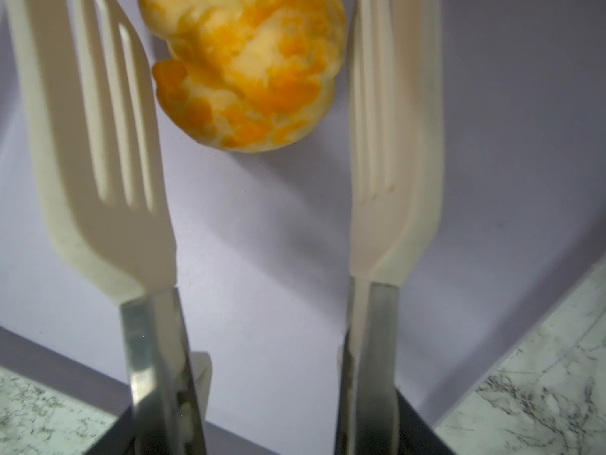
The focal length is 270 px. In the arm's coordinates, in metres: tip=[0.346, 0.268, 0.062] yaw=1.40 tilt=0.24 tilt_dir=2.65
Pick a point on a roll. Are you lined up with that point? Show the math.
Roll: pixel (253, 71)
Going straight down, the gripper lands at: (268, 292)
Gap right in the image ≈ -0.007 m
Gap up in the image ≈ 0.089 m
Image right, in the arm's axes = (cos(yaw), sin(yaw)) = (cos(1.40), sin(1.40)) = (0.170, 0.985)
Image up, in the arm's axes = (-sin(yaw), cos(yaw)) = (-0.985, 0.170)
Move = gap right * image right + gap up * image up = -0.007 * (0.170, 0.985) + 0.089 * (-0.985, 0.170) = (-0.089, 0.008) m
Target = tip + move = (0.346, 0.268) + (-0.089, 0.008) = (0.257, 0.276) m
Length of the move = sqrt((-0.089)^2 + 0.008^2) = 0.089 m
Lined up (within 0.02 m)? 0.089 >= 0.02, so no
